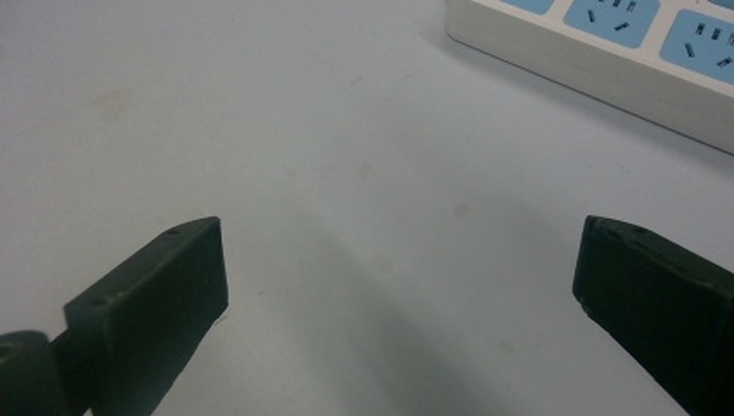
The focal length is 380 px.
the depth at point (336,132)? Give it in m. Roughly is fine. around 0.19 m
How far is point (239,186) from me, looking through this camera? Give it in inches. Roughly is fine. around 7 in
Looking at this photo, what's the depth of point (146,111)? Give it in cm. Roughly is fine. around 20 cm
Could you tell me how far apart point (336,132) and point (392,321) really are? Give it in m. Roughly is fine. around 0.09 m
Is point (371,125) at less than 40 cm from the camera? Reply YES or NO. YES
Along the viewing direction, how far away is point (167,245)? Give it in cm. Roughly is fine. around 8 cm
